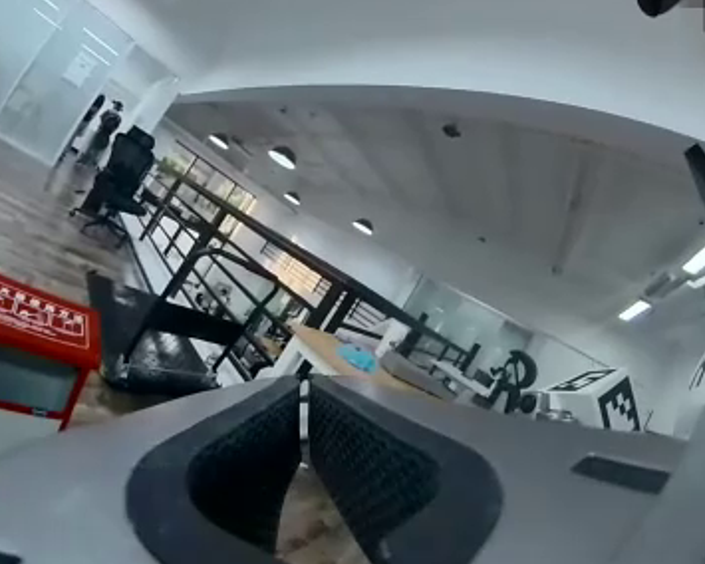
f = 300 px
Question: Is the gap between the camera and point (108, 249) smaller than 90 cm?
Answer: no

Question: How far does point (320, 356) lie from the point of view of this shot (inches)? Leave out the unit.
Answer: 40.0

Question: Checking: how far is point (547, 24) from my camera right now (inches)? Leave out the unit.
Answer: 48.9

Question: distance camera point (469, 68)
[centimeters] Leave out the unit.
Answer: 141.4

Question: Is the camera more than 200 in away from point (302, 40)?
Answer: no

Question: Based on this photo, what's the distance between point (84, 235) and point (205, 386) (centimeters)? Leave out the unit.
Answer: 204.5

